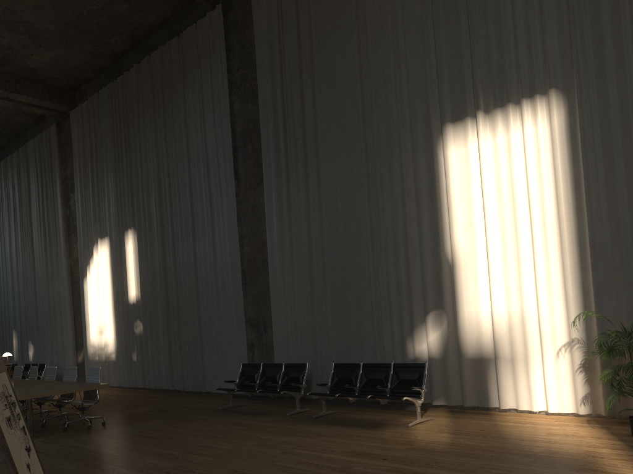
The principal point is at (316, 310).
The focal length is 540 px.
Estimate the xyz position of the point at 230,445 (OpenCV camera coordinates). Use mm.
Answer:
(-1118, 1773, 7095)

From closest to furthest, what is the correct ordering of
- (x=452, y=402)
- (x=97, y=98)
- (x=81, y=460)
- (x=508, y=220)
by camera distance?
1. (x=81, y=460)
2. (x=508, y=220)
3. (x=452, y=402)
4. (x=97, y=98)

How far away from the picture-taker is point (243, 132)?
11.8 m

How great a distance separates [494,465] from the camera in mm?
5354

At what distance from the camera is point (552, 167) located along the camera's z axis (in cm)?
737

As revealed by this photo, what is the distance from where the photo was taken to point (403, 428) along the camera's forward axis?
24.5 feet

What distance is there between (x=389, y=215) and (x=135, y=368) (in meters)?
9.05

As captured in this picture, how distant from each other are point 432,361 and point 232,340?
16.7 ft

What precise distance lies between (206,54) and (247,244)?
14.9ft

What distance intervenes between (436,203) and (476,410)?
10.8ft

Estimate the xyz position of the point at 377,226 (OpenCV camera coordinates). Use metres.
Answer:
(1.04, -1.44, 9.27)

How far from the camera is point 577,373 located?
719cm

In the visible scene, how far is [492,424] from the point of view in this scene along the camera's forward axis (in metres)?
7.29

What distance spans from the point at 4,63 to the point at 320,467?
1545 centimetres

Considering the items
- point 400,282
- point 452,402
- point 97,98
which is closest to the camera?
point 452,402

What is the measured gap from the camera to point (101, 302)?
16.0m

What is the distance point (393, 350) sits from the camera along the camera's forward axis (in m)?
9.16

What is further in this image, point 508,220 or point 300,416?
point 300,416

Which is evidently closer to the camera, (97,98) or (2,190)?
(97,98)

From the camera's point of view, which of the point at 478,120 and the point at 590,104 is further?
the point at 478,120

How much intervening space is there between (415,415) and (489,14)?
6000mm

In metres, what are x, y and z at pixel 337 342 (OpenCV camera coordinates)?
(0.38, 0.60, 10.02)

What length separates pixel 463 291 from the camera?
8.27m
